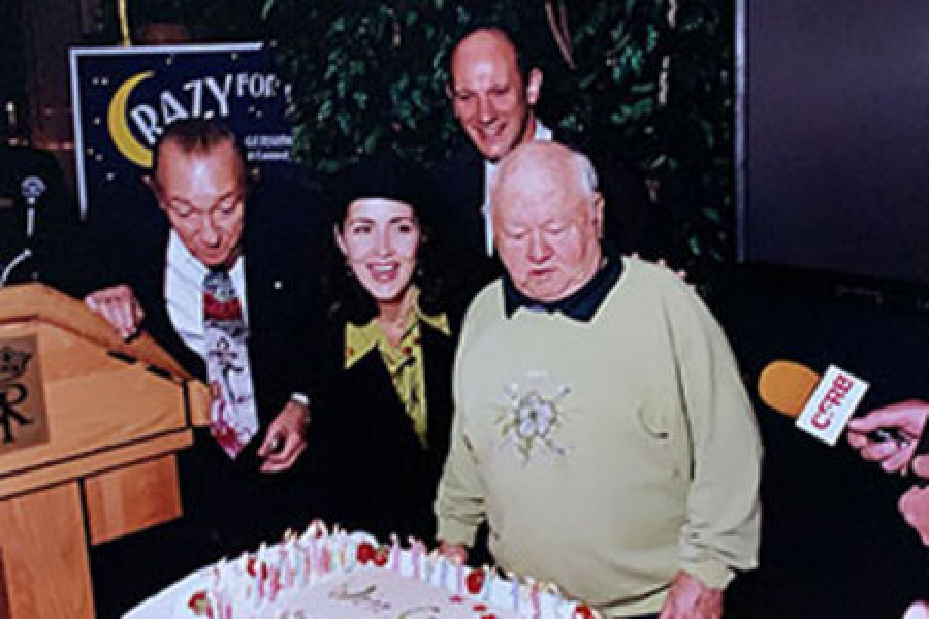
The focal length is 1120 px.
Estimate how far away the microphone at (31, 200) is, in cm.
219.1
